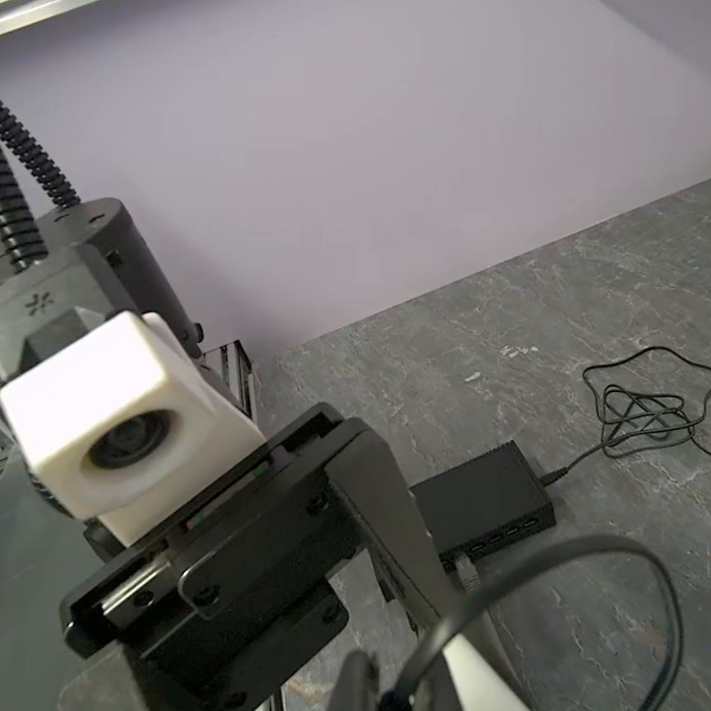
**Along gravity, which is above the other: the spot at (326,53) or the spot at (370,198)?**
The spot at (326,53).

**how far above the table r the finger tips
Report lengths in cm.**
29.1 centimeters.

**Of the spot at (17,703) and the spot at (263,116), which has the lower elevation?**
The spot at (17,703).

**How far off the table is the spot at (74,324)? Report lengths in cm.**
33.4 centimeters.

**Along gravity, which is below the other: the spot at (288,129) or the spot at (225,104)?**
The spot at (288,129).

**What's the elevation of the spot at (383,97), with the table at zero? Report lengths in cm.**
20.8 centimeters.

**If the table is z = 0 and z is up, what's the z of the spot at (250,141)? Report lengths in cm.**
21.4 centimeters.

